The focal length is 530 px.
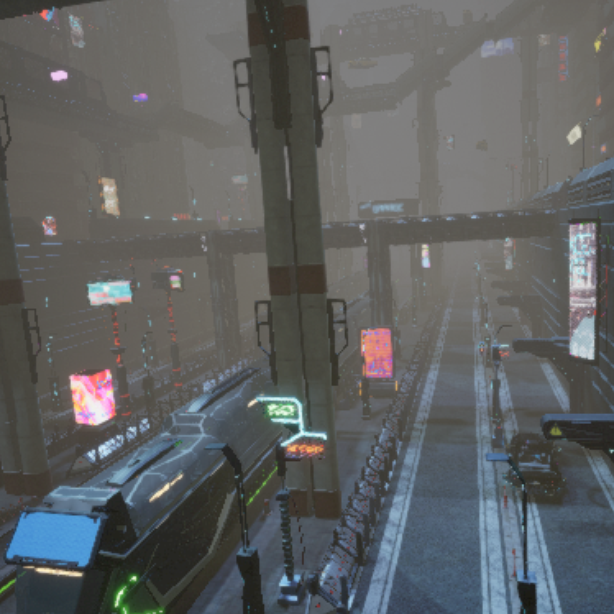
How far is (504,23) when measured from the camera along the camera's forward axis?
64.9m

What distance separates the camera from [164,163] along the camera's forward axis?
80.9m

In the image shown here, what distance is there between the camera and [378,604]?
15945 mm

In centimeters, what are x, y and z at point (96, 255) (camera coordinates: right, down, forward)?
(-1829, -451, 4742)

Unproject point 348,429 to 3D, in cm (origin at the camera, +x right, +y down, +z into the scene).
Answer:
(253, 713, 3044)

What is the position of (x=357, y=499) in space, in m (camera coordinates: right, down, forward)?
(2.07, 7.74, 20.93)

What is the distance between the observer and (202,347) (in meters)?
57.9

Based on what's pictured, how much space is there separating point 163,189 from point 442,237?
170 feet

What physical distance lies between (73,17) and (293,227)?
213 ft

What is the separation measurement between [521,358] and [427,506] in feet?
83.0

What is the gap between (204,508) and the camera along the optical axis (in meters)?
18.2

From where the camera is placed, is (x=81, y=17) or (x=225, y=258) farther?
(x=81, y=17)

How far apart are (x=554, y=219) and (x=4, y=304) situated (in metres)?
33.4

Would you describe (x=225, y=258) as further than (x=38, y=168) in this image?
No

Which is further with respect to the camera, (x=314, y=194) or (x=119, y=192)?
(x=119, y=192)

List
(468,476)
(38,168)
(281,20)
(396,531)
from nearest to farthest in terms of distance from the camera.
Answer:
(281,20) < (396,531) < (468,476) < (38,168)

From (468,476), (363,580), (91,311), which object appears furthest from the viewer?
(91,311)

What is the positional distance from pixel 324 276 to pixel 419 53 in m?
65.6

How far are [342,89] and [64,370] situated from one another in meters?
50.5

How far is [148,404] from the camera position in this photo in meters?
36.1

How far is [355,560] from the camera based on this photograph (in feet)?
58.5

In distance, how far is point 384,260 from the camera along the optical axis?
40062mm

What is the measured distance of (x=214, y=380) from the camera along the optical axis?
4144cm
